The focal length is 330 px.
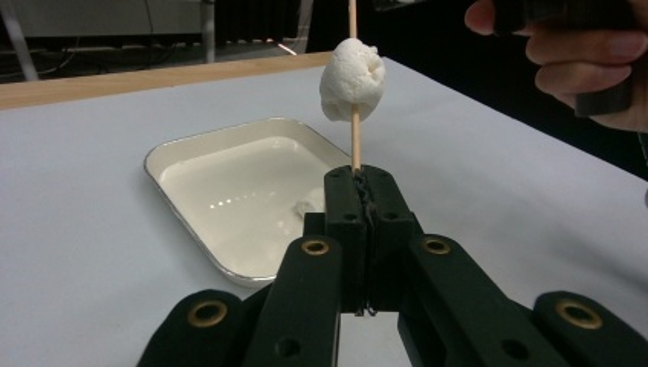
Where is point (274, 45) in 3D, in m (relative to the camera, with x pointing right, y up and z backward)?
(-0.367, 1.023, -2.439)

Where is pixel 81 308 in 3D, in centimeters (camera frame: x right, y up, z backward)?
(-12.5, -6.4, -17.0)

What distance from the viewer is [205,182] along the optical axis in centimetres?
25.8

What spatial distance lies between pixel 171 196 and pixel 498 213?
0.279 metres

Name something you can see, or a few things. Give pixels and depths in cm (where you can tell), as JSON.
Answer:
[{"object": "white tray", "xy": [231, 201], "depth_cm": 24.9}, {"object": "white marshmallow", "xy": [352, 80]}, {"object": "thin wooden skewer", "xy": [355, 139]}]

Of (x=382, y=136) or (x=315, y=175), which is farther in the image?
(x=382, y=136)

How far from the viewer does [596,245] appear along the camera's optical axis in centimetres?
29.4

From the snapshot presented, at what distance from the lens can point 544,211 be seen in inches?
12.58

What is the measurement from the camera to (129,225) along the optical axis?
0.215 meters

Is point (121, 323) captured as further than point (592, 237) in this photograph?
No

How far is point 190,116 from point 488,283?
32.7 centimetres

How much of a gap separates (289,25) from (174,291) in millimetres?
2581

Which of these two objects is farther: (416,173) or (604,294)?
(416,173)

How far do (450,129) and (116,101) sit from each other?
381 millimetres

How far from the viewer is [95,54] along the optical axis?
1.747 meters

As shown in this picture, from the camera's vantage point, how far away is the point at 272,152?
30.8 centimetres

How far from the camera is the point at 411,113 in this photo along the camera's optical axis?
43.8 centimetres

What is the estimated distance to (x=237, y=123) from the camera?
0.339 metres
